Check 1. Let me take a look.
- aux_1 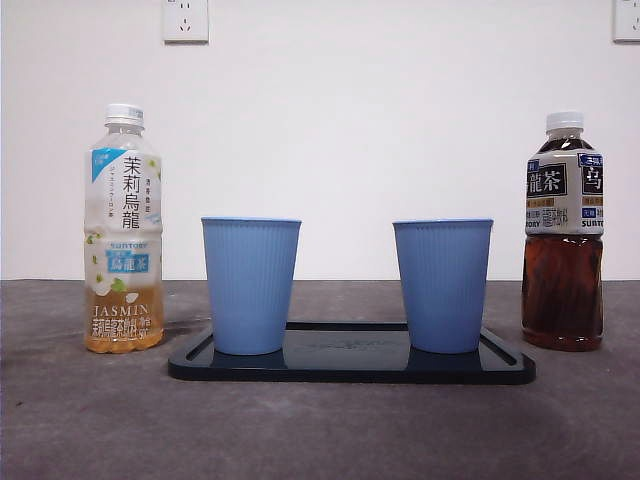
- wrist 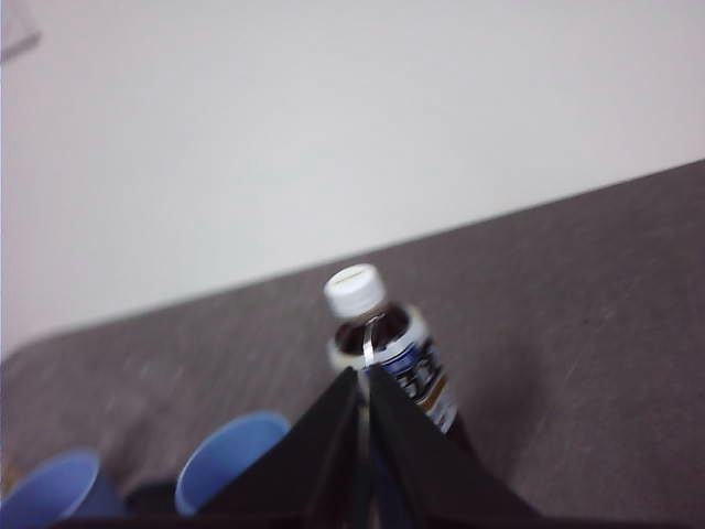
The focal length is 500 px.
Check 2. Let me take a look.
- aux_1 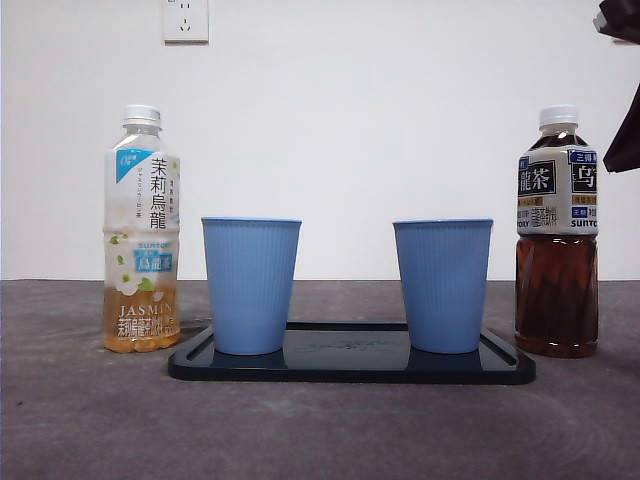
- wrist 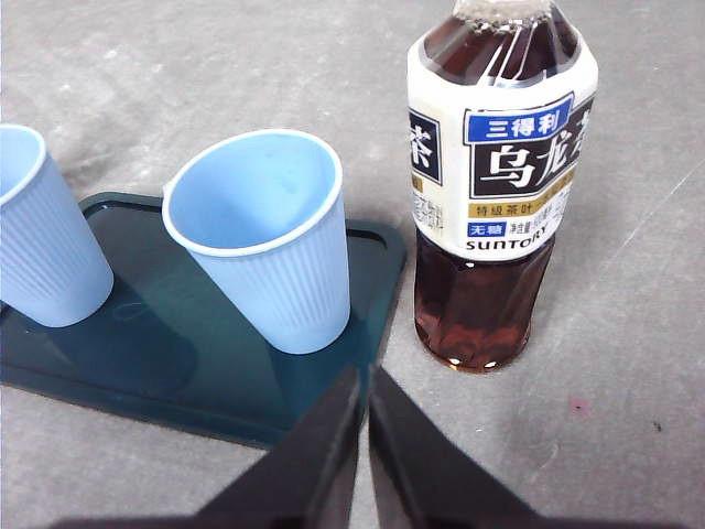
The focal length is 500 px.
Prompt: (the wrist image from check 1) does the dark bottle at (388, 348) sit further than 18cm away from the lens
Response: yes

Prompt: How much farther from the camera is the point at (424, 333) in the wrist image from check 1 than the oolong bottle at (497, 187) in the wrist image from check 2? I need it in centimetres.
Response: 12.1

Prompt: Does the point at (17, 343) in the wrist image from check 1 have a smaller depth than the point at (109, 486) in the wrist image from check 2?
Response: no

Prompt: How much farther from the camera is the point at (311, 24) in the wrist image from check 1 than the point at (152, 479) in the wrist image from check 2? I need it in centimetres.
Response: 37.7

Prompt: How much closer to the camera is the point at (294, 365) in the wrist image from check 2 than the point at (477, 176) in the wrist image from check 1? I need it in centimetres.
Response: 42.4

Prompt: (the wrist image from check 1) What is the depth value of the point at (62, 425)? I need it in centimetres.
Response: 66.3

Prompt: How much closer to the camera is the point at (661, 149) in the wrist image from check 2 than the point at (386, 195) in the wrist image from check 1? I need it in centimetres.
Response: 37.1

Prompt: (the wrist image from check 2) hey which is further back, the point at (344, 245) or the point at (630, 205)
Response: point at (630, 205)

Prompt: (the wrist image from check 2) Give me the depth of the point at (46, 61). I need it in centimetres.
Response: 58.4

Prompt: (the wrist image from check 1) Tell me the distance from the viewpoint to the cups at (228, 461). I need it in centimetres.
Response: 37.6

